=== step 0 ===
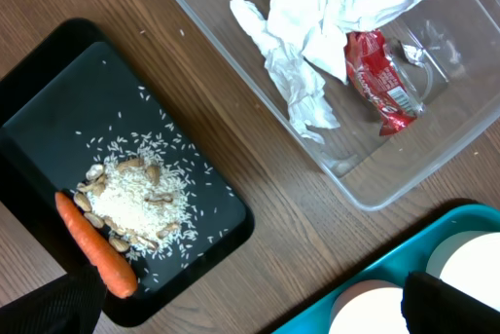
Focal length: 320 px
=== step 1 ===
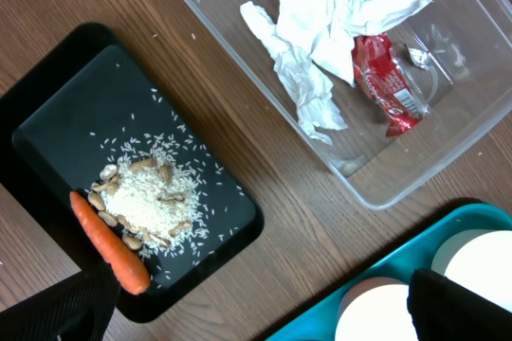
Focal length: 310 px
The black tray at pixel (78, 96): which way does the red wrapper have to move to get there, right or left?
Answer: Left.
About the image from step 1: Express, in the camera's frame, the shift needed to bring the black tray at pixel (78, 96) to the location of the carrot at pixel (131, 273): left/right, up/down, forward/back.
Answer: Right 60 mm, down 190 mm and back 4 mm.
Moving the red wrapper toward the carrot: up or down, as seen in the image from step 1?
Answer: Down.
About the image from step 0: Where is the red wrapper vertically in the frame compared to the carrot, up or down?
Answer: Up.
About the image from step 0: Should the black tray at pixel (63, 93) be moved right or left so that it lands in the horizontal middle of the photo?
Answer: Right.
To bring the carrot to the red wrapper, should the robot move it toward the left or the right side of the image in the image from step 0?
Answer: Right.
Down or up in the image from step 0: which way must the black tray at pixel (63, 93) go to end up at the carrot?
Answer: Down.
